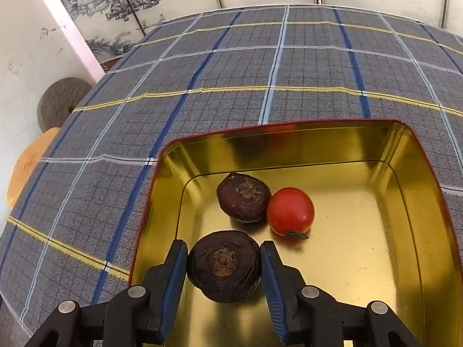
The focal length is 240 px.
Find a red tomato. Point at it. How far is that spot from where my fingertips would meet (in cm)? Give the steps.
Where the fingertips would meet: pixel (221, 246), depth ~ 13.1 cm
Red tomato: pixel (290, 211), depth ~ 13.9 cm
Ahead = object depth - fingertip depth = 13.9 - 13.1 = 0.8 cm
Right of the fingertips ~ 4.2 cm
Down from the fingertips ~ -1.8 cm
Total distance = sqrt(ahead**2 + right**2 + down**2) = sqrt(0.8**2 + 4.2**2 + (-1.8)**2) = 4.6 cm
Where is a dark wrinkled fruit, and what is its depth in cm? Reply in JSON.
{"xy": [223, 265], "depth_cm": 10.8}
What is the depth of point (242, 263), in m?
0.108
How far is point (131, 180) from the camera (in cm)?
22.4
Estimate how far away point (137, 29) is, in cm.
110.0
